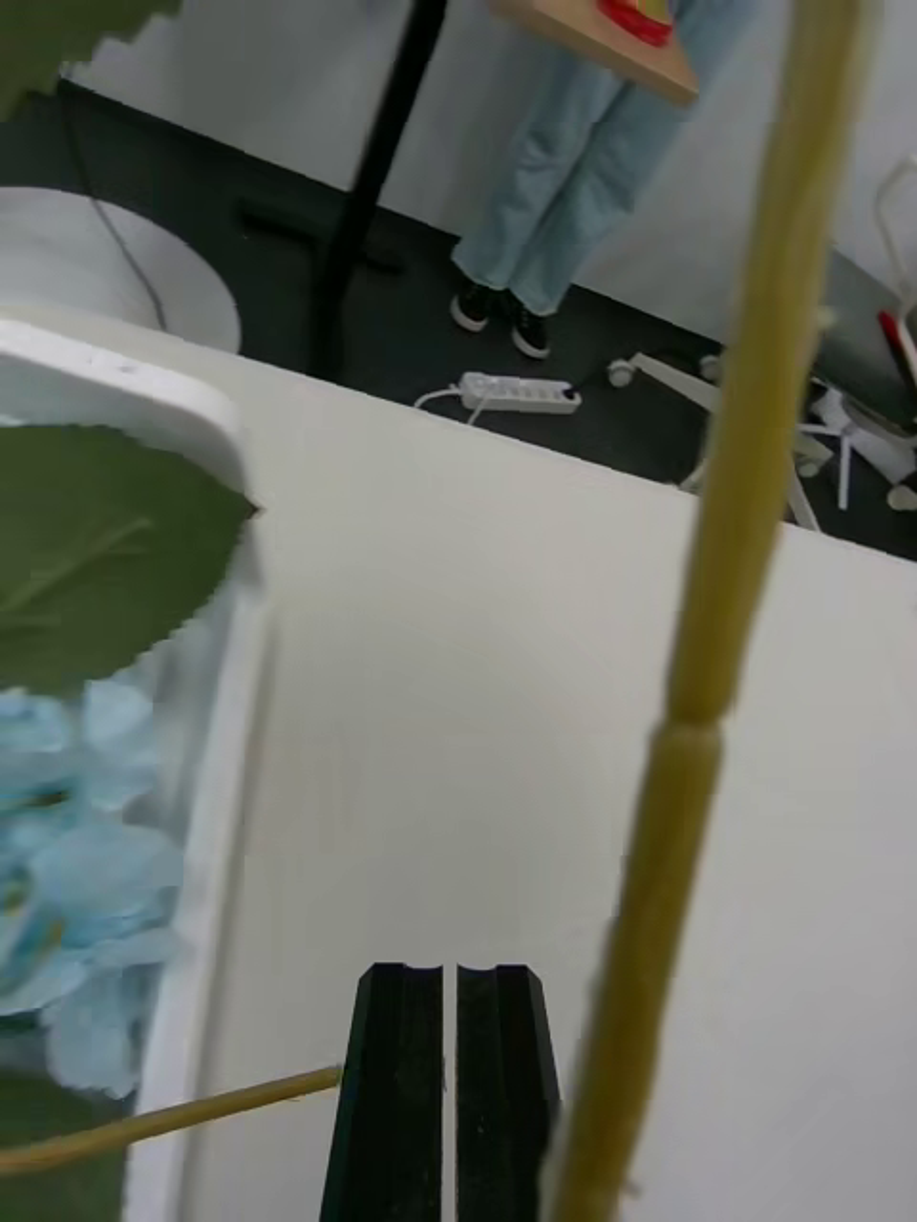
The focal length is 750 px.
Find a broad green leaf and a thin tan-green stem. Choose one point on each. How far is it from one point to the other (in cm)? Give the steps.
Broad green leaf: at (94, 552), depth ≈ 21.2 cm
Thin tan-green stem: at (165, 1121), depth ≈ 20.2 cm
Gap in the image plane ≈ 15.8 cm
Depth gap = 21.2 - 20.2 = 1.0 cm
Straight-line distance = sqrt(gap in the image plane^2 + depth gap^2) = sqrt(15.8^2 + 1.0^2) = 15.8 cm
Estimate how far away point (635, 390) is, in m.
1.979
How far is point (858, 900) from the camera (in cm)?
41.9
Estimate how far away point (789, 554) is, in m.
0.563
